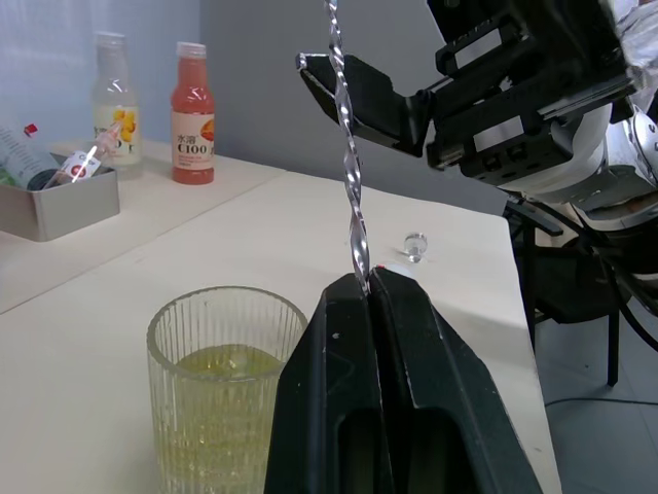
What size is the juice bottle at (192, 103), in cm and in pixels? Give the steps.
Real span ≈ 19.6 cm
Opposite edges: (192, 43), (192, 183)
Span in pixels = 183 - 43 = 140 px
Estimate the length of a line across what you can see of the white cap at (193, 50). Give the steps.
Real span ≈ 3.9 cm
Opposite edges: (176, 49), (204, 51)
Span in pixels = √((204 - 176)² + (51 - 49)²) = 28 px
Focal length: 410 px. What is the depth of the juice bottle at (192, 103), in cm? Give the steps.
Depth = focal length · real span / span in pixels = 410 · 19.6 / 140 = 57.4 cm
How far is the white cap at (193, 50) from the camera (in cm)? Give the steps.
Depth = focal length · real span / span in pixels = 410 · 3.9 / 28 = 57.1 cm
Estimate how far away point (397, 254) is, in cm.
48.0
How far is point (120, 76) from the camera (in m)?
0.55
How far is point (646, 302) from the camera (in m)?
0.30
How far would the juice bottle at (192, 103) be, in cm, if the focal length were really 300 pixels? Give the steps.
Depth = focal length · real span / span in pixels = 300 · 19.6 / 140 = 42.0 cm
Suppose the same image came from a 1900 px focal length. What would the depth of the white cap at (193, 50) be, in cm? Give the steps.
Depth = focal length · real span / span in pixels = 1900 · 3.9 / 28 = 264.6 cm
